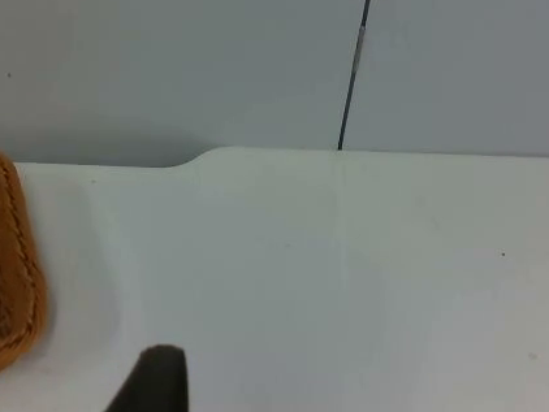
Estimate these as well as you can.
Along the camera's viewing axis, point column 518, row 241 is 0.69 m out.
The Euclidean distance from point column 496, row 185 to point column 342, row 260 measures 0.17 m.
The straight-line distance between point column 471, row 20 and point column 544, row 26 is 0.06 m.
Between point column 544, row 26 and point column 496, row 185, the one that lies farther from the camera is point column 496, row 185.
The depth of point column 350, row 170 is 0.73 m.
